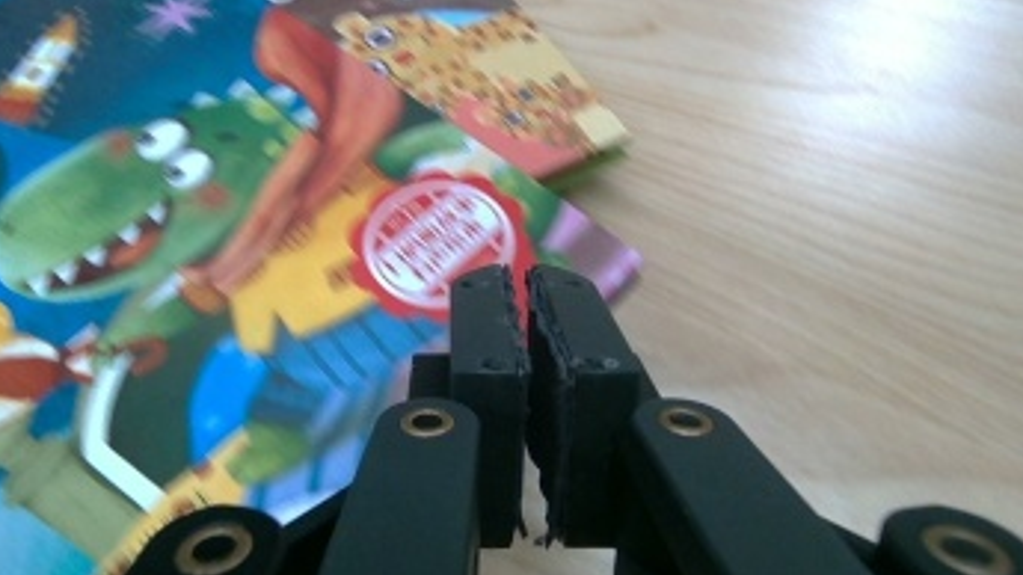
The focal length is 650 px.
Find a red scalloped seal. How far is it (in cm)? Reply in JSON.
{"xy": [440, 229], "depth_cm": 13.6}
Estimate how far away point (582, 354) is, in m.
0.074
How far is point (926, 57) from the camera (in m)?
0.189
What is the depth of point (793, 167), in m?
0.173
